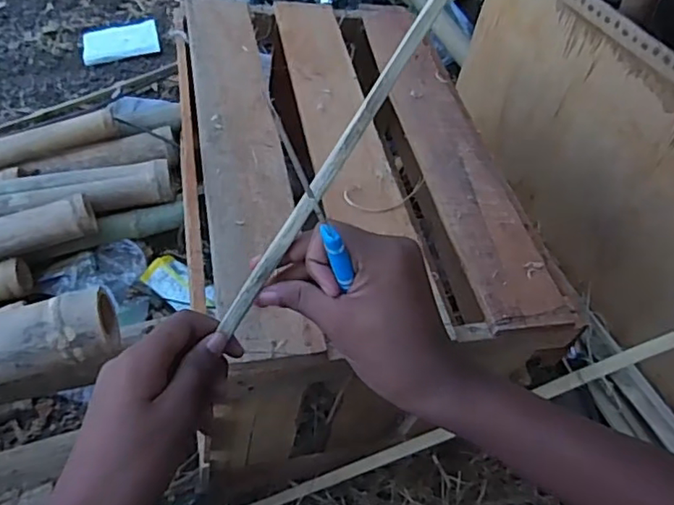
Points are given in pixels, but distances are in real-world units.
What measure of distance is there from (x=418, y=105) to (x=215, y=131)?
25.9cm

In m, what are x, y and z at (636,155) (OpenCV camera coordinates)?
(0.399, -0.130, 0.758)

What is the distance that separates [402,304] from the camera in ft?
1.047

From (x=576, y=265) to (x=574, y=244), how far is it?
0.033 meters

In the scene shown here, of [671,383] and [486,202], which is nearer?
[486,202]

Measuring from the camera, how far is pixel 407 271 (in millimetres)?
325

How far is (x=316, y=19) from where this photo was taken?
83.0cm

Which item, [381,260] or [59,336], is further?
[59,336]

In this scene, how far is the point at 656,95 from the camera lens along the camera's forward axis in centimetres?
72.0

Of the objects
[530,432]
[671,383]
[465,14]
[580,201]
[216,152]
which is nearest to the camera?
[530,432]

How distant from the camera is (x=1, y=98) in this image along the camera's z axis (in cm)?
129.5

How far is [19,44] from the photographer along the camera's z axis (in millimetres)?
1421

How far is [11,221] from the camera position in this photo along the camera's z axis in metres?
0.906

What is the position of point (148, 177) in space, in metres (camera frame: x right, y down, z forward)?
(-0.327, -0.131, 1.005)

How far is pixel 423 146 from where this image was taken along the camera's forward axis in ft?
2.219

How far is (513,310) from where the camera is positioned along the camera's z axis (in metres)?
0.543

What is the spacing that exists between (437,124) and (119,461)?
0.547 meters

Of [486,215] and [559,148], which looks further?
[559,148]

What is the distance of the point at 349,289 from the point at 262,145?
340 mm

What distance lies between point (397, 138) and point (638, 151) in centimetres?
33.6

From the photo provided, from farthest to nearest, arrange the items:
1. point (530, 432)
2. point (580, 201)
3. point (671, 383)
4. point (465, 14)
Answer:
point (465, 14)
point (580, 201)
point (671, 383)
point (530, 432)

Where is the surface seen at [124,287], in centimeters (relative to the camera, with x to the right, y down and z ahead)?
(-35.9, 5.9, 98.5)

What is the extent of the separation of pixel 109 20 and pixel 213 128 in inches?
40.79
